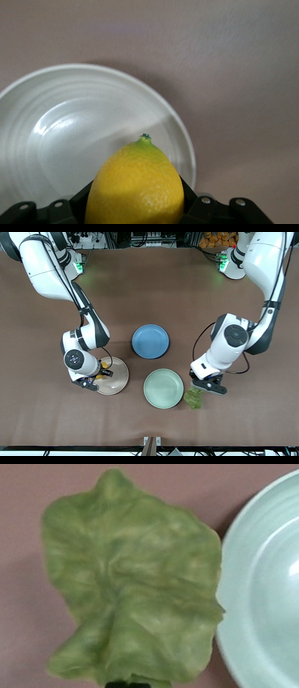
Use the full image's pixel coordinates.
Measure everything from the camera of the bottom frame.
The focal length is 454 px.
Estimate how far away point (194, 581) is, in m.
0.17
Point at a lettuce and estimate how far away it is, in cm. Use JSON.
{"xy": [134, 582], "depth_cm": 17.1}
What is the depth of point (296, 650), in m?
0.33
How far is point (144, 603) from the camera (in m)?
0.16
